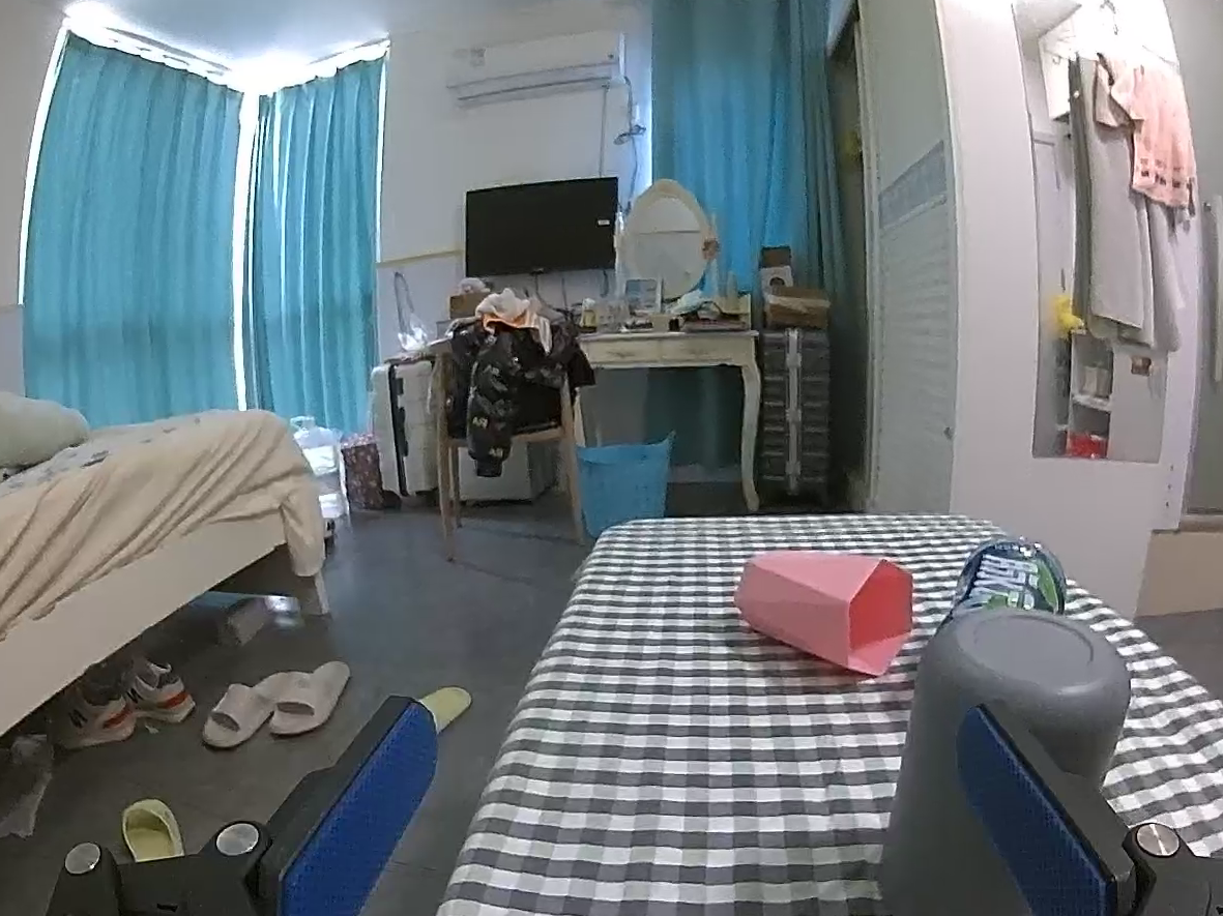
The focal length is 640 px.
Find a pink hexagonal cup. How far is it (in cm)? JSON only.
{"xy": [835, 607], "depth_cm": 33.0}
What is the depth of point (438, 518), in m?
2.530
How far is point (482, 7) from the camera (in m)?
2.357
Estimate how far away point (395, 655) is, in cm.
140.1
